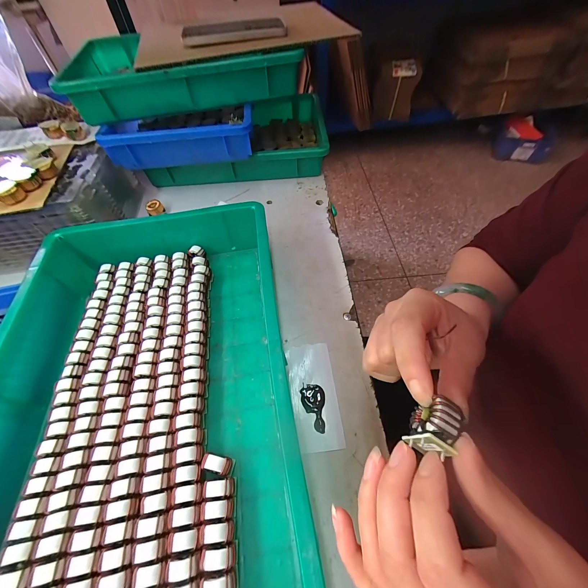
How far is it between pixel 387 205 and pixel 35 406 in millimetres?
1732

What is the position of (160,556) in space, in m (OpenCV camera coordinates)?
(-0.105, 0.207, 0.207)

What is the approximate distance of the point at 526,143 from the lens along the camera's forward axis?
1.838 meters

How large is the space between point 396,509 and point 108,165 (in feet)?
1.906

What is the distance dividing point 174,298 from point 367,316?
961 mm

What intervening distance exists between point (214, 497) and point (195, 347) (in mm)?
145

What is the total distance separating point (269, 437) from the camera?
0.891ft

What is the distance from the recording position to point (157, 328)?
32.3 centimetres

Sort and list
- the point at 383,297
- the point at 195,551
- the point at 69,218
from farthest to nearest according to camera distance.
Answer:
the point at 383,297 > the point at 69,218 > the point at 195,551

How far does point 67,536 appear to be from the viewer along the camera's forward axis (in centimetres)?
21.7

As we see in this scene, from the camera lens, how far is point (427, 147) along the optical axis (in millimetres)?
2100

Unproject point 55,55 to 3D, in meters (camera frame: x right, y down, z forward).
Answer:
(-1.311, -1.311, 1.450)

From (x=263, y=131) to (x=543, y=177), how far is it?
202.0cm

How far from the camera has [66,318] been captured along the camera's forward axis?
0.352m

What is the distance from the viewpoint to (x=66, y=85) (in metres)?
0.376

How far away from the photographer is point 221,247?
0.416 m

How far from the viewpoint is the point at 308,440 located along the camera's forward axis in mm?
271

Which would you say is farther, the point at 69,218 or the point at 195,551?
the point at 69,218

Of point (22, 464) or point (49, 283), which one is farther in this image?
point (49, 283)

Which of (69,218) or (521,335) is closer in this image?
(521,335)

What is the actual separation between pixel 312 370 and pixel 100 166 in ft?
1.579

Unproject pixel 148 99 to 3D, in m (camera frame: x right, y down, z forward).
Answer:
(-0.228, -0.305, 0.413)

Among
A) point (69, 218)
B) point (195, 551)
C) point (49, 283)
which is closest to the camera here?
point (195, 551)
